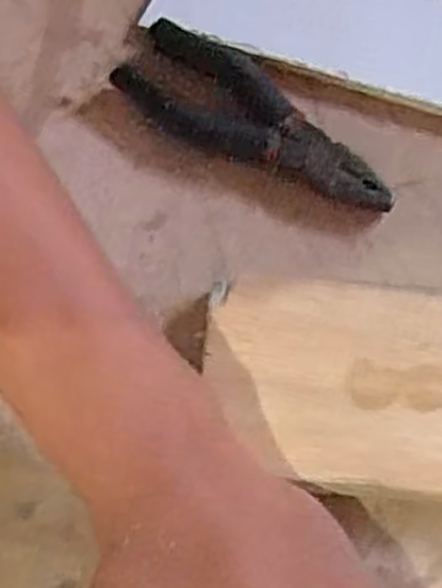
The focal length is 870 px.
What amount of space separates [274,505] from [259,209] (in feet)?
0.48

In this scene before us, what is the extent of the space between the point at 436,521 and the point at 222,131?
0.20m

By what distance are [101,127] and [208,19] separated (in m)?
0.08

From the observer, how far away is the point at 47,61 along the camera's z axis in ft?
1.50

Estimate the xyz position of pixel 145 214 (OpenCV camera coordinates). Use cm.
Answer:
(-3.6, -3.8, 41.3)

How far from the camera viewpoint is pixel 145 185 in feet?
1.38

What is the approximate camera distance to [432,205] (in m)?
0.40

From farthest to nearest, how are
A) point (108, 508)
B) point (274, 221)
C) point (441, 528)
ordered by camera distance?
point (274, 221), point (441, 528), point (108, 508)

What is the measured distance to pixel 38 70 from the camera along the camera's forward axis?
454mm

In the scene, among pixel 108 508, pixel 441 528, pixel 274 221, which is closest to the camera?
pixel 108 508

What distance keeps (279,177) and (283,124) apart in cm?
2.7

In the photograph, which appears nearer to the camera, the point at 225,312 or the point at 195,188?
the point at 225,312

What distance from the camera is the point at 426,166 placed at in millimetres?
405

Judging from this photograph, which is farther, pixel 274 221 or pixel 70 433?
pixel 274 221

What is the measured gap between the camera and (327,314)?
0.37 meters

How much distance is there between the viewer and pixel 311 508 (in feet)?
1.06

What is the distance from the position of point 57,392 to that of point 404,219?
7.38 inches

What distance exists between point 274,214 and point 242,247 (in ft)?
0.07

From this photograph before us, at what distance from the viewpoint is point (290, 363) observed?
0.36 meters

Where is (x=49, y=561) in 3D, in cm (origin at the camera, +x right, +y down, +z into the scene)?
(-6.7, 10.5, 35.3)

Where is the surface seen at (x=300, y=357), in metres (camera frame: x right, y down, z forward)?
(0.032, 0.026, 0.358)

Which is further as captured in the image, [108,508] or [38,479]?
[38,479]

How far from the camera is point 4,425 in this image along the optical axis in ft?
1.23
